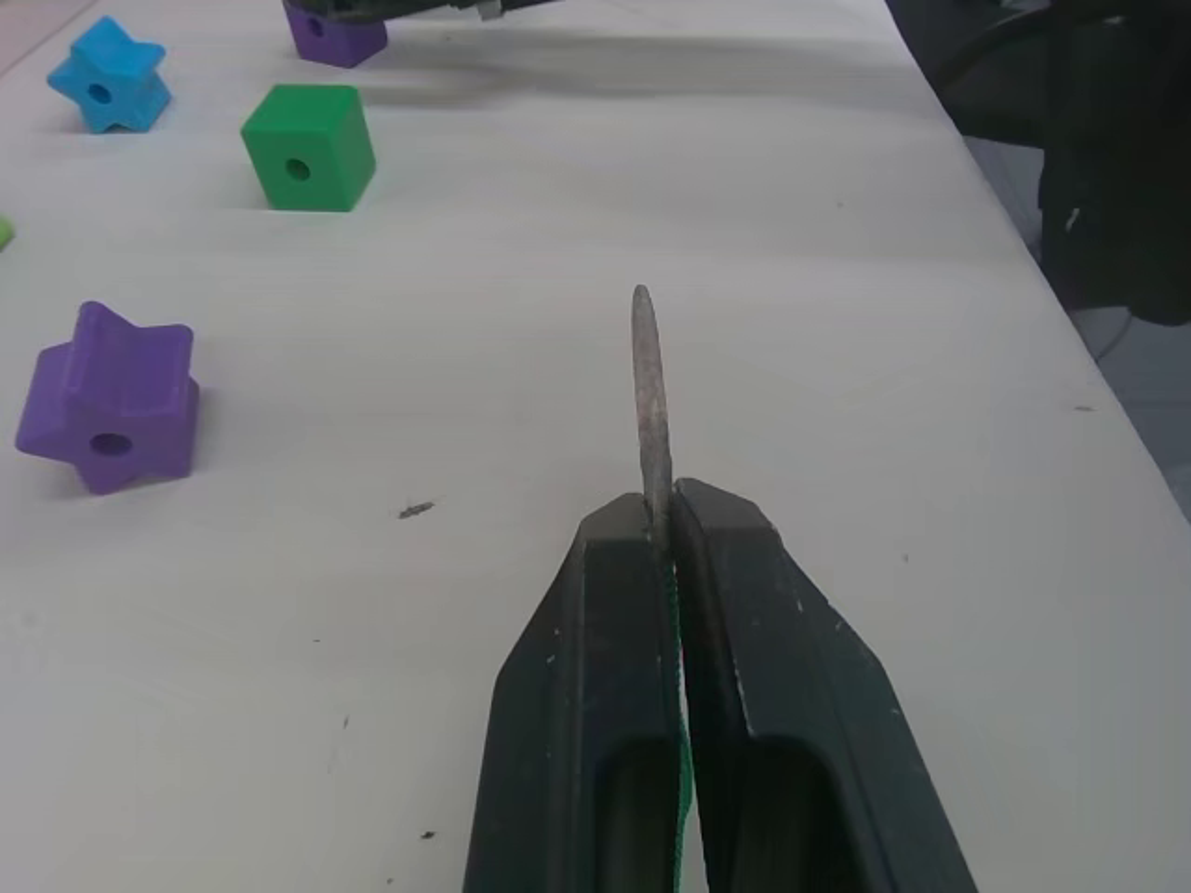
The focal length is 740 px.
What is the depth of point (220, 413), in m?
0.179
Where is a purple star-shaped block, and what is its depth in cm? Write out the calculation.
Position in the image: (110, 395)
Edges: (92, 491), (137, 326)
Apparent span = √((137 - 92)² + (491 - 326)²) = 171 px
Actual span ≈ 3.7 cm
Distance from the camera = focal length × actual span / apparent span = 740 × 3.7 / 171 = 16.0 cm
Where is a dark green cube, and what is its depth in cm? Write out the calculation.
Position in the image: (307, 147)
Edges: (307, 84), (307, 211)
Apparent span = 211 - 84 = 127 px
Actual span ≈ 3.9 cm
Distance from the camera = focal length × actual span / apparent span = 740 × 3.9 / 127 = 22.7 cm
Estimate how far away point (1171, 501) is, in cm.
15.5
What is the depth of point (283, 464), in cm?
16.7
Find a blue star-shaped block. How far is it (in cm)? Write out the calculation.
Position in the image: (110, 77)
Edges: (85, 123), (143, 41)
Apparent span = √((143 - 85)² + (123 - 41)²) = 100 px
Actual span ≈ 3.8 cm
Distance from the camera = focal length × actual span / apparent span = 740 × 3.8 / 100 = 28.1 cm
